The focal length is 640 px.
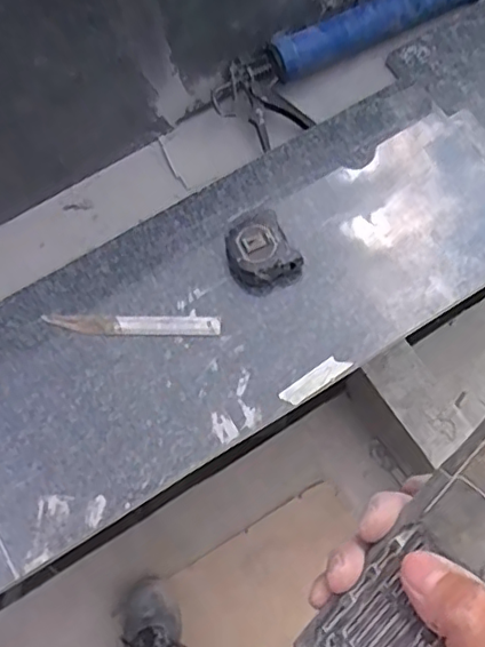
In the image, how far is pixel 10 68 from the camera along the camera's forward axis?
0.782 meters

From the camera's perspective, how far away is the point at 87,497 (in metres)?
0.761

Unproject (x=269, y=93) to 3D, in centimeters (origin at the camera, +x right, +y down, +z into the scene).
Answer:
(4.1, -33.8, 96.3)

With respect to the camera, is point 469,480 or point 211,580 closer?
point 469,480

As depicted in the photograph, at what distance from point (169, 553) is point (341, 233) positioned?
81.2 centimetres

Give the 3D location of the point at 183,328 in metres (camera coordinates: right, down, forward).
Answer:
(-0.075, 0.008, 0.831)

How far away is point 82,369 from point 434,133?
1.953 feet

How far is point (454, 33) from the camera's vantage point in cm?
102.8

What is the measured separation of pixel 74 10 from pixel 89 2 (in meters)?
0.020

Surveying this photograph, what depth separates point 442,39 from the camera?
102.6 cm

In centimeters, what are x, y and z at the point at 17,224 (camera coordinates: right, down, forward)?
(-32.3, -14.1, 96.0)

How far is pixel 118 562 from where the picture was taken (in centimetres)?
133.1

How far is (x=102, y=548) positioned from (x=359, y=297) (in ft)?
2.773

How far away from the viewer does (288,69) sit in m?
0.966

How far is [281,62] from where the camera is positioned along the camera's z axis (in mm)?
964

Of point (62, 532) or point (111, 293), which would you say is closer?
point (62, 532)

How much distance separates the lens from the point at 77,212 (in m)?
0.956

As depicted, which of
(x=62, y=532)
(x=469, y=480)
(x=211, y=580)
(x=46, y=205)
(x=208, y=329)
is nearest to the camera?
(x=469, y=480)

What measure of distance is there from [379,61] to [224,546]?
967 millimetres

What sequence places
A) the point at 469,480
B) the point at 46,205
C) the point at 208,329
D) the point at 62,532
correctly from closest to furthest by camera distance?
the point at 469,480, the point at 62,532, the point at 208,329, the point at 46,205

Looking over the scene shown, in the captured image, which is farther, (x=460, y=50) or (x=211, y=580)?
(x=211, y=580)

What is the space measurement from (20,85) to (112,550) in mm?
928

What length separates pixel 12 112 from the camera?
835mm
